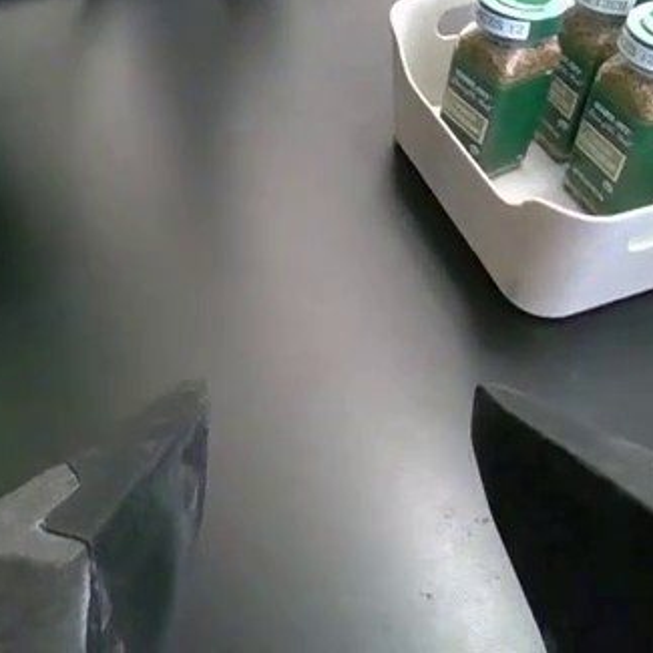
| the white bin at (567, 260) distance along gripper axis | 185 mm |
| sideways move to the white bin | right 119 mm |
